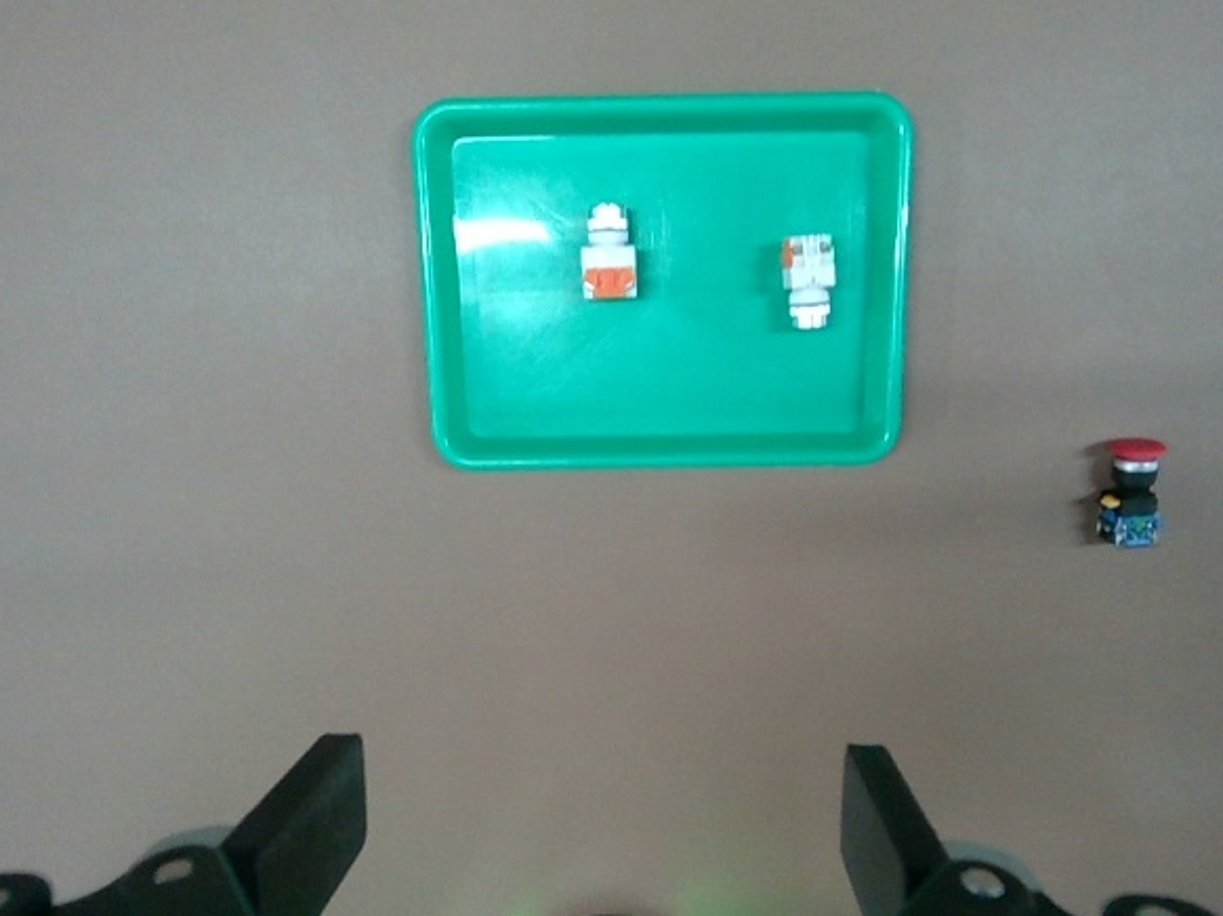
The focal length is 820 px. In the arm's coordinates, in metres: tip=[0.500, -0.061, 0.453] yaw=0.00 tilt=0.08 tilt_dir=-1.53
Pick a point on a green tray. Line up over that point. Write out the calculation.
Green tray: pixel (660, 450)
Going straight down, the gripper lands at: (639, 468)
Offset right in the image ≈ 0.015 m
Offset up in the image ≈ 0.012 m
Image right, in the arm's axes = (cos(yaw), sin(yaw)) = (cos(0.00), sin(0.00)) = (1.000, 0.000)
Image up, in the arm's axes = (-sin(yaw), cos(yaw)) = (0.000, 1.000)
Move = offset right * image right + offset up * image up = 0.015 * (1.000, 0.000) + 0.012 * (0.000, 1.000) = (0.015, 0.012) m
Target = tip + move = (0.500, -0.061) + (0.015, 0.012) = (0.515, -0.049) m
Distance to move = sqrt(0.015^2 + 0.012^2) = 0.019 m
Already lined up (within 0.02 m)? 0.019 < 0.02, so yes
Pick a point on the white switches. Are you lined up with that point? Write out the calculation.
White switches: pixel (610, 253)
Going straight down, the gripper lands at: (639, 468)
Offset right in the image ≈ -0.016 m
Offset up in the image ≈ 0.151 m
Image right, in the arm's axes = (cos(yaw), sin(yaw)) = (cos(0.00), sin(0.00)) = (1.000, 0.000)
Image up, in the arm's axes = (-sin(yaw), cos(yaw)) = (0.000, 1.000)
Move = offset right * image right + offset up * image up = -0.016 * (1.000, 0.000) + 0.151 * (0.000, 1.000) = (-0.016, 0.151) m
Target = tip + move = (0.500, -0.061) + (-0.016, 0.151) = (0.484, 0.090) m
Distance to move = sqrt((-0.016)^2 + 0.151^2) = 0.152 m
Lined up (within 0.02 m)? 0.152 >= 0.02, so no
